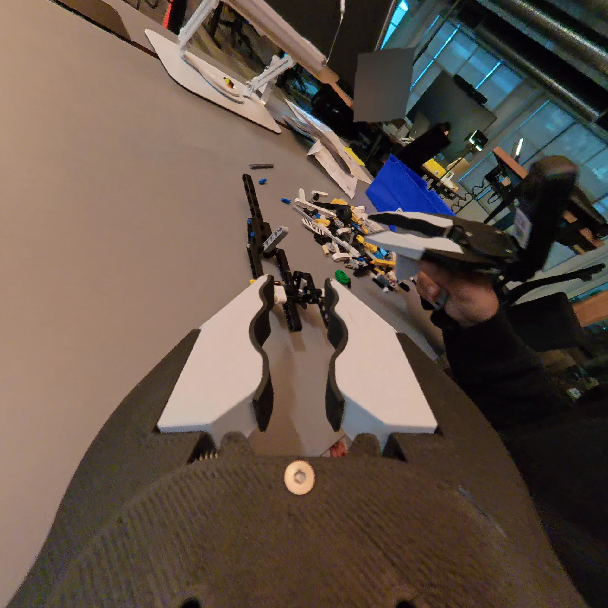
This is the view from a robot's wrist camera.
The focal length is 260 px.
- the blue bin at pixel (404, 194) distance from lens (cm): 58.9
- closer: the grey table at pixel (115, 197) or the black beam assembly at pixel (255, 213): grey table
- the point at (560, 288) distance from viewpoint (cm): 497.2
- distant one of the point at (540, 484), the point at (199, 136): point at (199, 136)
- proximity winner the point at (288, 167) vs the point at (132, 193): point at (132, 193)
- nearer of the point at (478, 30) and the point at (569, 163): point at (569, 163)
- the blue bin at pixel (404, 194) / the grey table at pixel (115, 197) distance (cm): 56.9
